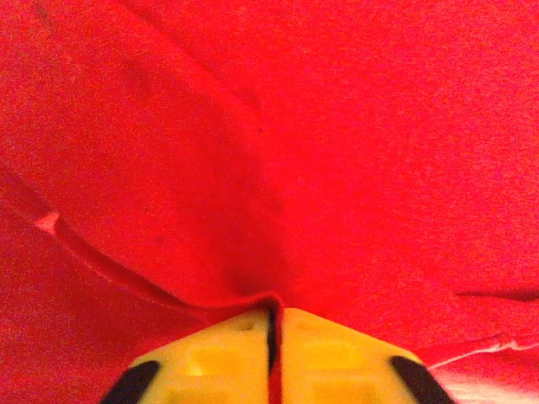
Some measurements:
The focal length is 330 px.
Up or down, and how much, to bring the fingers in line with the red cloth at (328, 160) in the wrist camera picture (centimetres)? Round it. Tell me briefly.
Approximately 4 centimetres up.
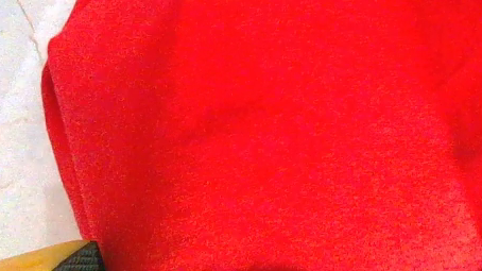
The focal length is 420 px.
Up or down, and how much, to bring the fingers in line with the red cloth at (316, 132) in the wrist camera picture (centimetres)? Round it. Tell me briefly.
Approximately 3 centimetres up.
